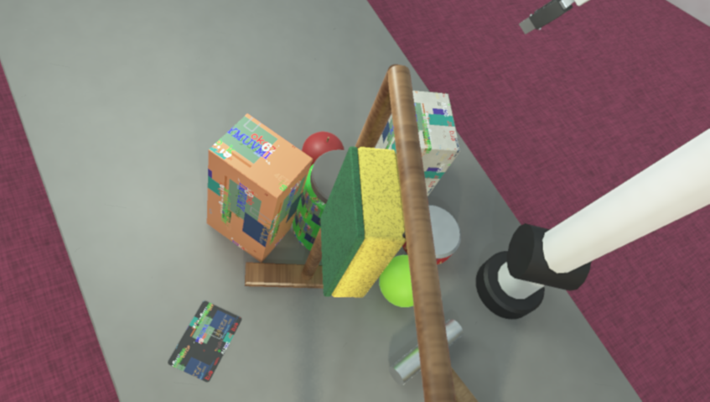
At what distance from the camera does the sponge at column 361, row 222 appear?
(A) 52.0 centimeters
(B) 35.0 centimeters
(B) 35.0 centimeters
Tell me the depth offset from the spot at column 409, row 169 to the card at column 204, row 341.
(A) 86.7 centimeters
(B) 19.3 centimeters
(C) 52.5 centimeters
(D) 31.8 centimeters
(D) 31.8 centimeters
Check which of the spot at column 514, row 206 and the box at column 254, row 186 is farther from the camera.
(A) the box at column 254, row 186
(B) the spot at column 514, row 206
(B) the spot at column 514, row 206
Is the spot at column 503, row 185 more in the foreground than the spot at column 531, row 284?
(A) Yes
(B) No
(B) No
